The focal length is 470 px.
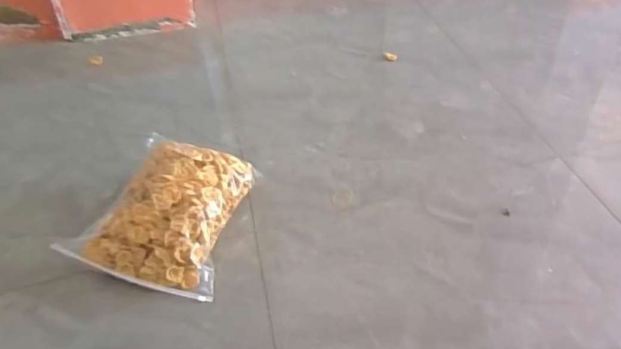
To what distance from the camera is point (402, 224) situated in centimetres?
107.1

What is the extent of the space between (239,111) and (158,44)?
0.523 metres

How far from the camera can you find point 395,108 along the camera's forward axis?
1.380 m

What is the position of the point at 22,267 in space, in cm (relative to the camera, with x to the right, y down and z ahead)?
(-57.3, 18.5, 109.3)

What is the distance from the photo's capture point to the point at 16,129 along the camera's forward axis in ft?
4.862

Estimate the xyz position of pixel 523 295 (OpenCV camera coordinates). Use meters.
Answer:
(0.427, 0.244, 0.912)

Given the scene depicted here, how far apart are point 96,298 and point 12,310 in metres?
0.126

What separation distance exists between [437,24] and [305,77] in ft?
1.920

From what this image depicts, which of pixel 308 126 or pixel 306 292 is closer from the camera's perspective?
pixel 306 292

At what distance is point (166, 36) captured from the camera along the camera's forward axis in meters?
1.800

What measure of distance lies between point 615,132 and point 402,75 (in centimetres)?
66.3

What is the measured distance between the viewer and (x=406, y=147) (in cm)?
126.2

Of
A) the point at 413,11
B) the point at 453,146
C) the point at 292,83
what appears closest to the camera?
the point at 453,146

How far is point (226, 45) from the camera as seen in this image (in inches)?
69.81

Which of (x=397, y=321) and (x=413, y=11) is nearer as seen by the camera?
(x=397, y=321)

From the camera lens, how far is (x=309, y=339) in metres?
0.894

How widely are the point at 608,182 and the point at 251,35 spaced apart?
132.0 cm

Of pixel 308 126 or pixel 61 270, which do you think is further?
pixel 308 126

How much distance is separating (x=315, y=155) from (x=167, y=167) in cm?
36.9

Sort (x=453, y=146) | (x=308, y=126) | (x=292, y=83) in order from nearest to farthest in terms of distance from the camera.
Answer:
(x=453, y=146), (x=308, y=126), (x=292, y=83)

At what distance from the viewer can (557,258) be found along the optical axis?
37.38 inches

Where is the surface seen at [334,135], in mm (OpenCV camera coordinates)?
(73, -109, 1321)

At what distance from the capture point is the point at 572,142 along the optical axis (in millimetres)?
1212
